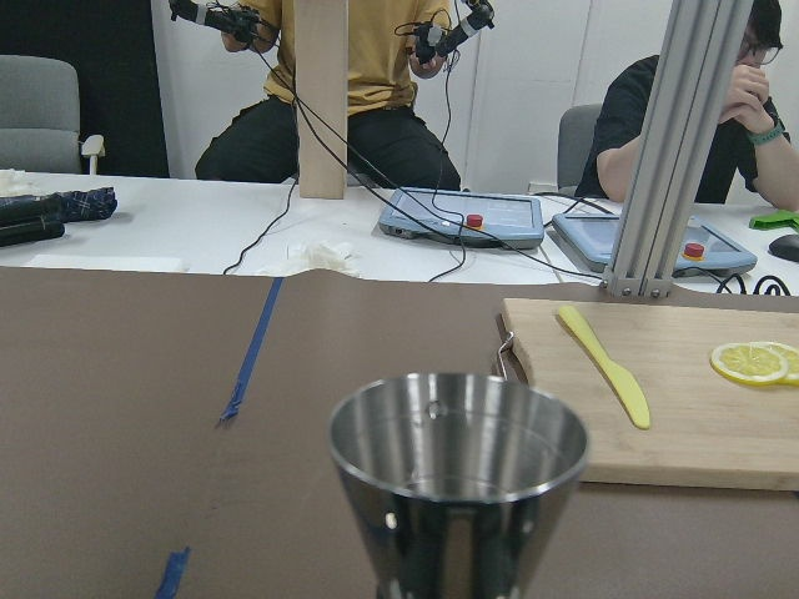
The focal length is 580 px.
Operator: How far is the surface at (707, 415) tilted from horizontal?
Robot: approximately 1°
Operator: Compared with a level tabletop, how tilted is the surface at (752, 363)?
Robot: approximately 9°
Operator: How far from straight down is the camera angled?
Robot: approximately 63°
